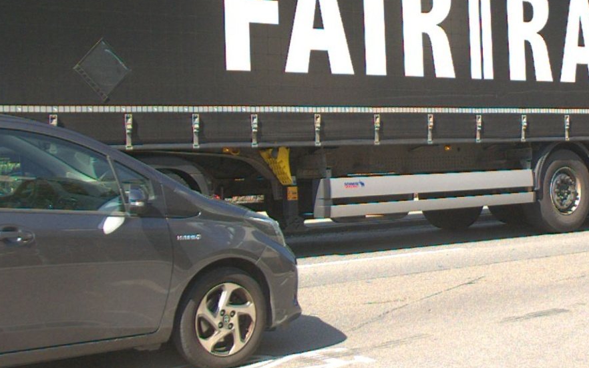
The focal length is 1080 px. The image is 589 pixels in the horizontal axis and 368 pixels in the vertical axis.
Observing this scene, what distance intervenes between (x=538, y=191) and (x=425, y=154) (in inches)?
65.1

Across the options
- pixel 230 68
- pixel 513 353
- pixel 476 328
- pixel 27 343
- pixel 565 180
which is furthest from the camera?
pixel 565 180

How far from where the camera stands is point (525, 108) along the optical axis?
13192 mm

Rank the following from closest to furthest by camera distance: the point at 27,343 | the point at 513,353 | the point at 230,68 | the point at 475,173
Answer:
1. the point at 27,343
2. the point at 513,353
3. the point at 230,68
4. the point at 475,173

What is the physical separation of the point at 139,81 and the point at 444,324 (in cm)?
400

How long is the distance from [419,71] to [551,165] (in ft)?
8.31

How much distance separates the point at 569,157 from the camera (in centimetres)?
1381

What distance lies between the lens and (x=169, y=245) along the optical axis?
6.35 metres

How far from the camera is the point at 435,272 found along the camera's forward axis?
10207 millimetres

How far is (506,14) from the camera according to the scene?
42.8ft

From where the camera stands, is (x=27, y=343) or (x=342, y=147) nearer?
(x=27, y=343)

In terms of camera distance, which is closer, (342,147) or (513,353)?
(513,353)

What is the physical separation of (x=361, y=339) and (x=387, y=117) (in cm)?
479

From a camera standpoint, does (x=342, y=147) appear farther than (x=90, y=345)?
Yes

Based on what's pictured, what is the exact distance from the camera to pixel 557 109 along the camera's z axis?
13.6 meters

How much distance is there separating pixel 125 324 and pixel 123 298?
0.50 ft

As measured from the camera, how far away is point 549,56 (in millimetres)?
13471

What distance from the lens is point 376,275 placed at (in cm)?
1007

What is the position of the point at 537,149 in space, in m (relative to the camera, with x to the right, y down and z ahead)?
(3.11, -0.41, 13.60)

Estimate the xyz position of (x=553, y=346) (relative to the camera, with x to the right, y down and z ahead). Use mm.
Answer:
(1688, 1022, 6983)

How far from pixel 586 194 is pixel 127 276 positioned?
9.03 meters

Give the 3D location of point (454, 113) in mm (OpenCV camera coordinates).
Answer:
(1866, -782, 12486)

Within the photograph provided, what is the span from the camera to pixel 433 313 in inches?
324
